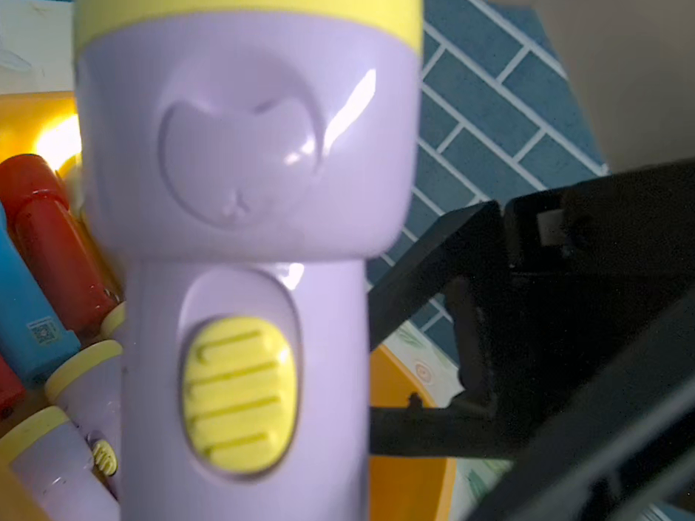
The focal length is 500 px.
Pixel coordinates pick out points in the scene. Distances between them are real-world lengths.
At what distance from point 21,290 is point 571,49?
0.250 meters

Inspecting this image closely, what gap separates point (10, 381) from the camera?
0.197m

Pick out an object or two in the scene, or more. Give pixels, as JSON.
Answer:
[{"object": "lilac flashlight", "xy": [238, 259]}]

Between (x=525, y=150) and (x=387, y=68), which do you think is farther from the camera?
(x=525, y=150)

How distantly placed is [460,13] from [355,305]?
0.506 metres

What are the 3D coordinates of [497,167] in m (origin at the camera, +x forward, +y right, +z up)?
(0.550, 0.143, 0.087)

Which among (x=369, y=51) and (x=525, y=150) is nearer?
(x=369, y=51)

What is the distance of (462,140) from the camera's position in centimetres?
54.8

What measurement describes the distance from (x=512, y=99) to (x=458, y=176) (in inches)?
3.27

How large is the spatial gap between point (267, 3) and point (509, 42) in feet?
1.667

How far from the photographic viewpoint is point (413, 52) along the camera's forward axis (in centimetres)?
6.6

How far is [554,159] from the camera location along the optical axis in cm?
53.6

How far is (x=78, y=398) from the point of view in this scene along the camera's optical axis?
20.9cm

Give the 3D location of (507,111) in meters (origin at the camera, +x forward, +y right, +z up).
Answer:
(0.530, 0.146, 0.134)

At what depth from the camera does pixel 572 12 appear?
10.9 cm

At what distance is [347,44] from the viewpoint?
5.7cm

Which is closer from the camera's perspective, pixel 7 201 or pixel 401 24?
pixel 401 24

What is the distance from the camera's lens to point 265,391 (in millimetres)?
57
